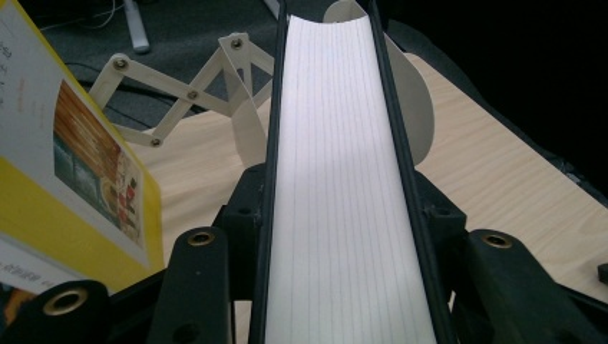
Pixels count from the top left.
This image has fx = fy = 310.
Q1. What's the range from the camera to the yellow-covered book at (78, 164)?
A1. 18.6 cm

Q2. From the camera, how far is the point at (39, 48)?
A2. 18.0 cm

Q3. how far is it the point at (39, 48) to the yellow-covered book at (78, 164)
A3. 7.0 cm

